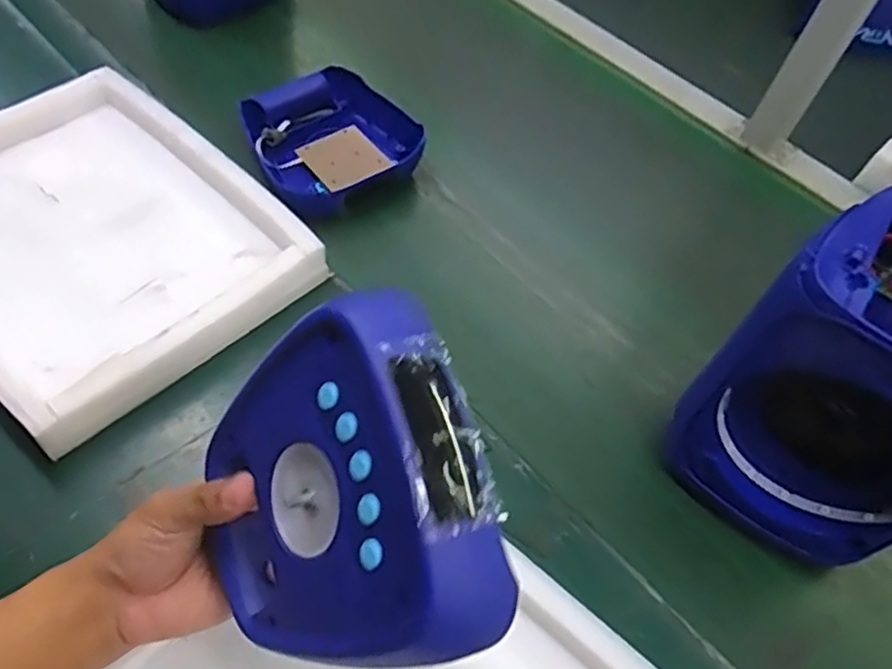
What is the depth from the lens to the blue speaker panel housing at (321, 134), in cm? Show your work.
Opposite edges: (270, 189), (422, 125)
Actual size across the line of sight ≈ 17.5 cm
Apparent size = √((422 - 270)² + (189 - 125)²) = 165 px
Focal length ≈ 680 px
Distance = focal length · actual size / apparent size = 680 · 17.5 / 165 = 72.1 cm
